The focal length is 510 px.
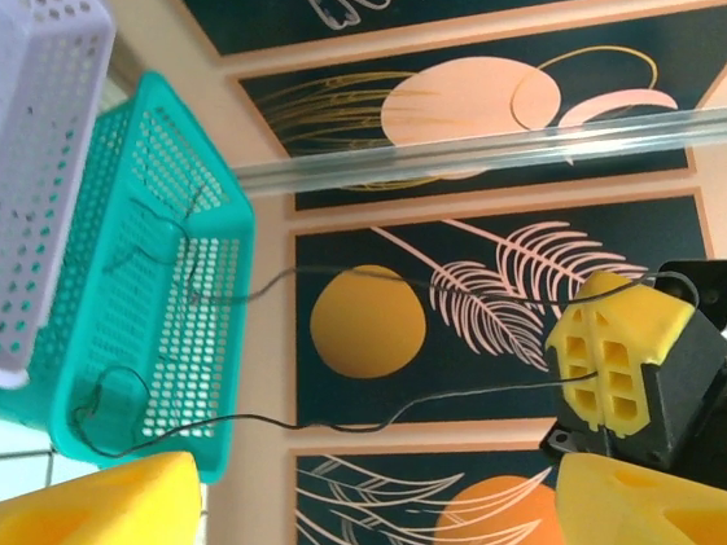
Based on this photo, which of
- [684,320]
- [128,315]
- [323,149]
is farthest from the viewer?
[323,149]

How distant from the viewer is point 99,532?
64mm

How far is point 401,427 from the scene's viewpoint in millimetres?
740

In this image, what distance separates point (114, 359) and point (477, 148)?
0.589 m

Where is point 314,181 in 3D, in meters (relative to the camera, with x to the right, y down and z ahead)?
(-0.081, -0.150, 0.857)

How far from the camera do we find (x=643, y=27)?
58.0cm

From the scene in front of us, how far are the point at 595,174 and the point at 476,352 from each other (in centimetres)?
32.8

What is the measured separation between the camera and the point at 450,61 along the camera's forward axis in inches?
24.74

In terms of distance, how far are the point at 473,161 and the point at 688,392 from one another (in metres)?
0.655

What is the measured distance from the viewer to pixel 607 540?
73 mm

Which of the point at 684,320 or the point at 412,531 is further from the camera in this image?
the point at 412,531

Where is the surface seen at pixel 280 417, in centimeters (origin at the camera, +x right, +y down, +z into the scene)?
(-12.7, 22.2, 77.8)

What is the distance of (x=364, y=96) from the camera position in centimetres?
69.3

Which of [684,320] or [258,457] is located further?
[258,457]

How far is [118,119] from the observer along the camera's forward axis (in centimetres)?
46.9

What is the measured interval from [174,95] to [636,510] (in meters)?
0.535

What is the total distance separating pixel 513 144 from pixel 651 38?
236 mm

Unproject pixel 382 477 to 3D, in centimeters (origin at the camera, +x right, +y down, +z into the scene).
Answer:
(2.8, 29.5, 72.6)

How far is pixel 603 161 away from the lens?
0.780 m

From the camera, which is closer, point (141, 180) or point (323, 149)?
point (141, 180)

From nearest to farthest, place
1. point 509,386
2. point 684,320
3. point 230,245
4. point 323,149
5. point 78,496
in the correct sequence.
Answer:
point 78,496 < point 684,320 < point 230,245 < point 509,386 < point 323,149

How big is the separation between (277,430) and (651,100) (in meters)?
0.720

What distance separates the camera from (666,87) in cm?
68.6
